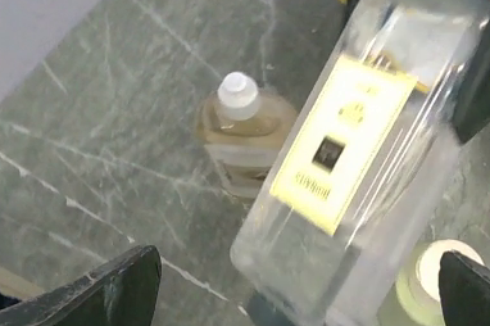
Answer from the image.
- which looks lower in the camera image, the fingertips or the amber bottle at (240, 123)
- In the camera image, the fingertips appear lower than the amber bottle at (240, 123).
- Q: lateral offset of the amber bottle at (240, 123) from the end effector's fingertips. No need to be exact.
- It comes to 2 inches to the left.
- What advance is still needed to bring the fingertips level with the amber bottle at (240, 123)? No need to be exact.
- 9 inches or so.
